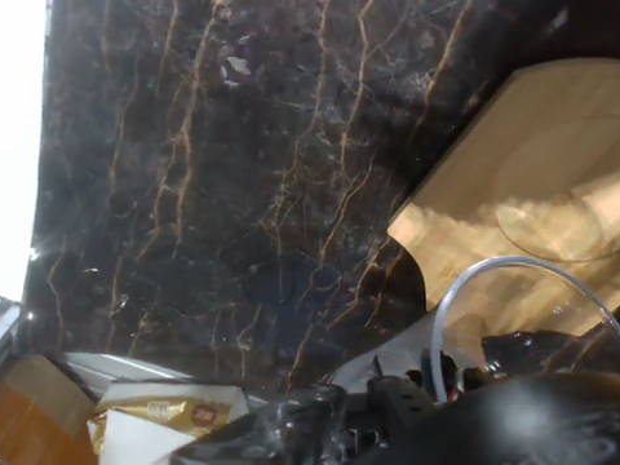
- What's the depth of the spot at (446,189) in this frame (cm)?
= 34
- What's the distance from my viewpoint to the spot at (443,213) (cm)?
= 35
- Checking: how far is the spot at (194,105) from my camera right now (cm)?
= 35
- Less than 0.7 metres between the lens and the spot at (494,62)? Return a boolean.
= true
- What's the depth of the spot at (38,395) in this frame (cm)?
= 47
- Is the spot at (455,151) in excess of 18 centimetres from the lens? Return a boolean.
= true
